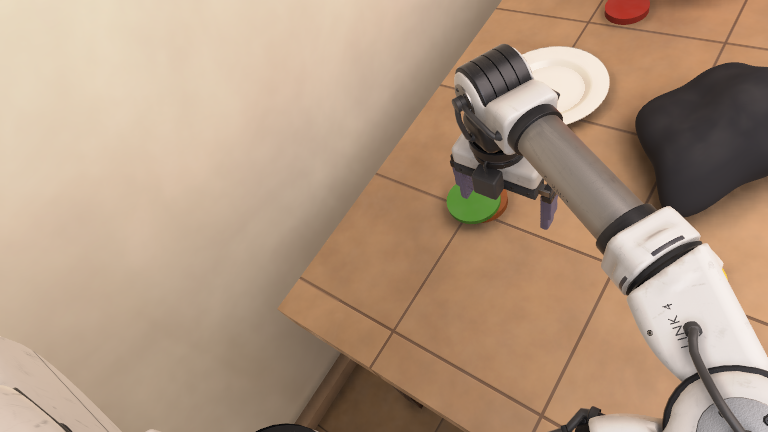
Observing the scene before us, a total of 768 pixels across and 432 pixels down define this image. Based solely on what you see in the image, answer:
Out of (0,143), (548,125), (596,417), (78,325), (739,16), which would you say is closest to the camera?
(596,417)

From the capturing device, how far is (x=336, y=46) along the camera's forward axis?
1145mm

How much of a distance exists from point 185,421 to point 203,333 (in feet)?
0.75

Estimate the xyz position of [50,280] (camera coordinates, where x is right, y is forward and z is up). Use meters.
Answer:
(-0.528, 0.813, -0.102)

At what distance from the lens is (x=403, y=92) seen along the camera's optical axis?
4.650 ft

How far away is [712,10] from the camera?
1019mm

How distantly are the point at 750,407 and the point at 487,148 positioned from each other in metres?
0.33

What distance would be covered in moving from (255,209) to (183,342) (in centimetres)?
31.8

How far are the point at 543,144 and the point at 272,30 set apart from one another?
27.80 inches

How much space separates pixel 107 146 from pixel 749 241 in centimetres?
99.3

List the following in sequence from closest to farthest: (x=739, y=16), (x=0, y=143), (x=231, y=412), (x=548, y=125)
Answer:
(x=548, y=125)
(x=0, y=143)
(x=739, y=16)
(x=231, y=412)

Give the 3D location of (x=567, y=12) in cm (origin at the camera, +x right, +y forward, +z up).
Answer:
(40.6, 113.5, 45.0)

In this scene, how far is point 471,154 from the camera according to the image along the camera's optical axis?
617mm

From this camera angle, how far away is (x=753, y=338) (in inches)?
13.12

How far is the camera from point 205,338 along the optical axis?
113.3 centimetres

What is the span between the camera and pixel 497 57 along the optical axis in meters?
0.50

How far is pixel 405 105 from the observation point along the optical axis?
1448 mm

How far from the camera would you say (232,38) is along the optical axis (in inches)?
36.40

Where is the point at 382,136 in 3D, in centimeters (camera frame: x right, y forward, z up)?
(-0.4, 141.0, 21.8)

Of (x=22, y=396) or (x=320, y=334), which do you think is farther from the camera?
(x=320, y=334)

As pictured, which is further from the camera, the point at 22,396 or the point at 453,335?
the point at 453,335

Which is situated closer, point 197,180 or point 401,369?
point 401,369

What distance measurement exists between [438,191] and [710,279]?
64.3 cm
